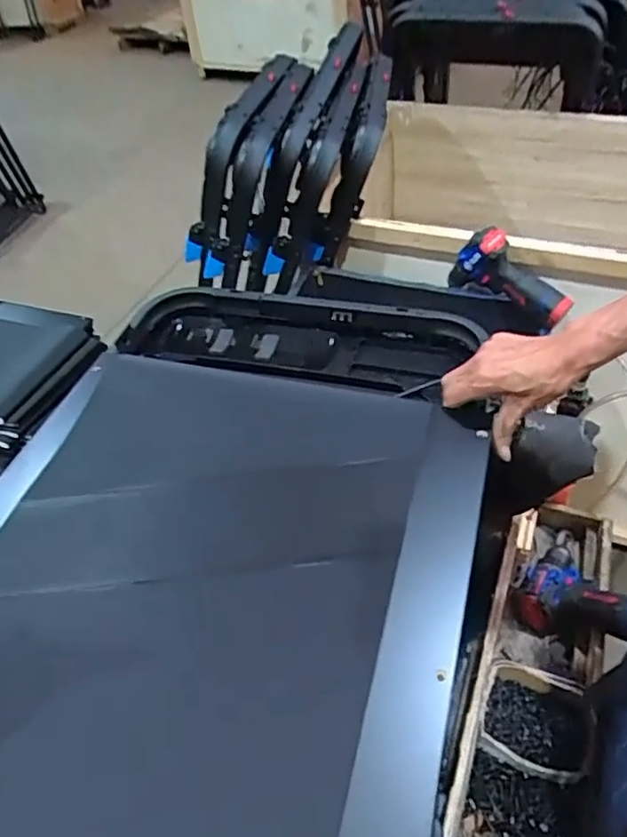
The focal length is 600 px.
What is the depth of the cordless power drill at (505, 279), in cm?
102.6
